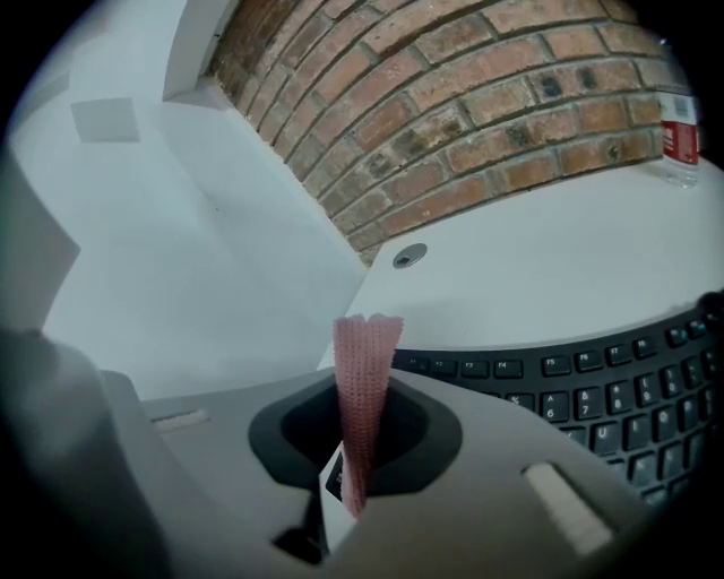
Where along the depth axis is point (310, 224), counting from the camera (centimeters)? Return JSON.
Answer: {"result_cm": 40.0}
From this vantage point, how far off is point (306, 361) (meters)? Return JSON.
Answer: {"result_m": 0.353}
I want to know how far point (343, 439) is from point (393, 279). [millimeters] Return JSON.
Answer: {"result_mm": 229}
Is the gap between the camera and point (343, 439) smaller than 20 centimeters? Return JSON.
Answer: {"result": true}
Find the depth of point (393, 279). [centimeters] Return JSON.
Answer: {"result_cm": 27.6}
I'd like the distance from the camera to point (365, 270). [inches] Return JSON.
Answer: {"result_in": 20.0}
